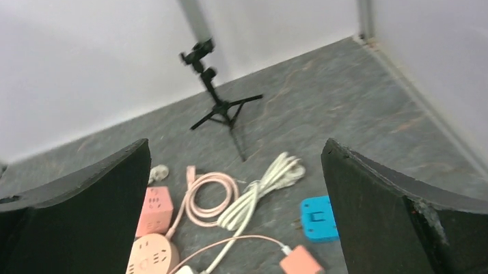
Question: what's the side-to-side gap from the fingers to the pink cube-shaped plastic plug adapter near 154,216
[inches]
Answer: Left by 5.6 in

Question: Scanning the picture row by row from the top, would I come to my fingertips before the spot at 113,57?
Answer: No

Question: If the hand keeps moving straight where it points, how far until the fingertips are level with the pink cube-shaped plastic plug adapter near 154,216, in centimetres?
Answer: About 9.7 cm

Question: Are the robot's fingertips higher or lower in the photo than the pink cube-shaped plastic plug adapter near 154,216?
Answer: Higher

